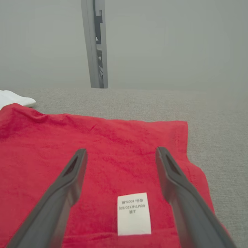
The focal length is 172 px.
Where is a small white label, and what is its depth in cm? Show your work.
Location: (134, 213)
Edges: (117, 214), (149, 213)
Size in pixels = sqrt((149 - 117)**2 + (214 - 213)**2) = 32 px
True size ~ 2.6 cm
Depth = focal length * true size / size in pixels = 172 * 2.6 / 32 = 14.0 cm
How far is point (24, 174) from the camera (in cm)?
18.3
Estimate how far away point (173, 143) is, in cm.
21.7
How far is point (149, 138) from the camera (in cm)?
21.9
